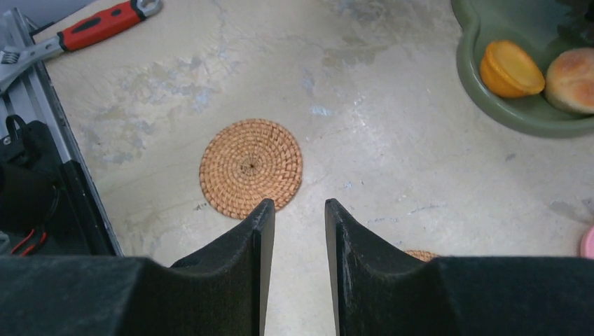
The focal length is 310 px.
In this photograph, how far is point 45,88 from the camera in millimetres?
373

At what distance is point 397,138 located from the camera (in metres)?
0.307

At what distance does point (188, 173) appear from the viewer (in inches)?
12.64

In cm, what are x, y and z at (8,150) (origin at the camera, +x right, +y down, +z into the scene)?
(-32.8, -2.5, 33.6)

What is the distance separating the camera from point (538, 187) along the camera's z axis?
0.277 meters

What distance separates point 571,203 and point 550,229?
1.26 inches

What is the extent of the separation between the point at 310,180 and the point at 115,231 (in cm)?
20.8

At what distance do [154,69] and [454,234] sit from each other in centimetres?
37.8

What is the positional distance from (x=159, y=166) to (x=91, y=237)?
0.096m

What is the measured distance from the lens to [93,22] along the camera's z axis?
0.380 meters

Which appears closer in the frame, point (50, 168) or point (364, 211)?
point (364, 211)

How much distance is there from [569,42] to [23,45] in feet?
2.149

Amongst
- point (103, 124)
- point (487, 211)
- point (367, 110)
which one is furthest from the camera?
point (103, 124)

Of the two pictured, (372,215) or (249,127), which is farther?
(249,127)

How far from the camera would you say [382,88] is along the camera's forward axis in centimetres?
32.5

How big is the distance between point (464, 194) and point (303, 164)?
0.508 ft

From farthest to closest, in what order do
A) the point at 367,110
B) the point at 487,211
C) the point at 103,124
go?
the point at 103,124
the point at 367,110
the point at 487,211

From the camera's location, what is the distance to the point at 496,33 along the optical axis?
12.74 inches

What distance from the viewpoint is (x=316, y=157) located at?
310mm

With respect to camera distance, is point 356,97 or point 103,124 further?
point 103,124

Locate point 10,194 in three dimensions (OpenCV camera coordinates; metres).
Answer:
(-0.265, 0.019, 0.273)

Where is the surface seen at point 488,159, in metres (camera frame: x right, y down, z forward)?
(0.179, -0.013, 0.290)

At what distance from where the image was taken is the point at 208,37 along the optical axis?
0.372 metres
